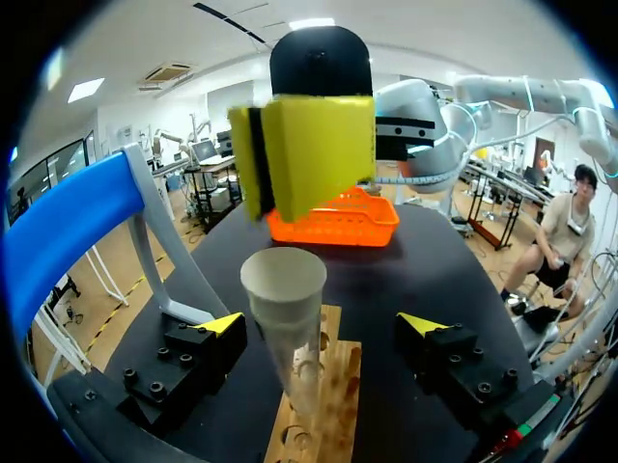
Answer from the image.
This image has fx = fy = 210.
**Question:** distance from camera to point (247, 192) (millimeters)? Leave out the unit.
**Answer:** 76

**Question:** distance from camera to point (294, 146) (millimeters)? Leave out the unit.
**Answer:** 74

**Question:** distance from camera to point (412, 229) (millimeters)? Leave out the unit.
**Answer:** 508

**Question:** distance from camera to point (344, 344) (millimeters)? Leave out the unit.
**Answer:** 235

